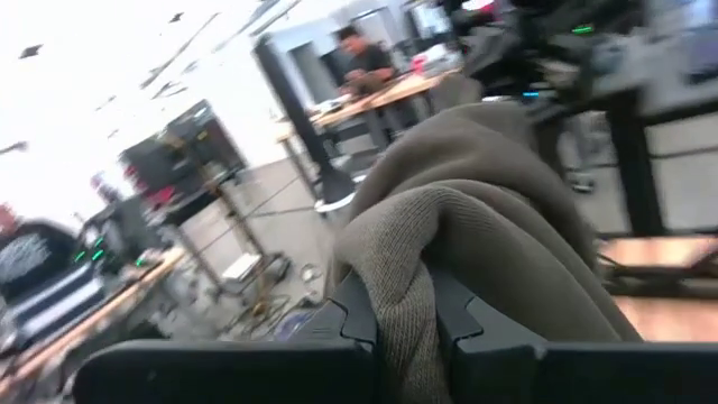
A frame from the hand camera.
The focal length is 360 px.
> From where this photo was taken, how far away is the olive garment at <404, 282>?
3.0 in.
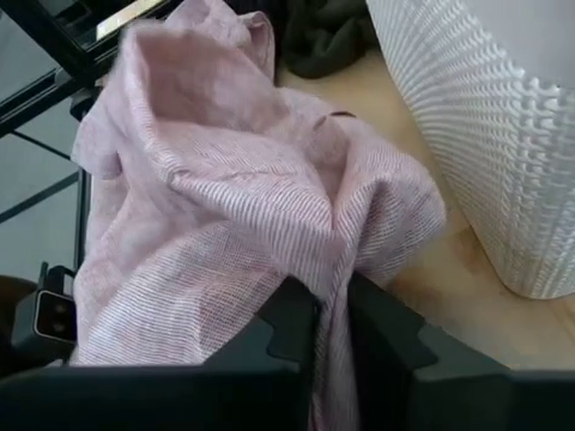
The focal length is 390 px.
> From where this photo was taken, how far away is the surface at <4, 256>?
70.5 in.
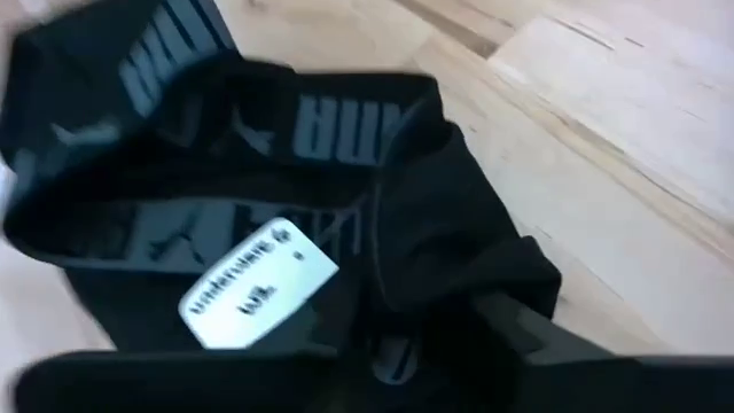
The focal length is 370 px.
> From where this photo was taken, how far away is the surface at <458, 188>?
4.5 in.
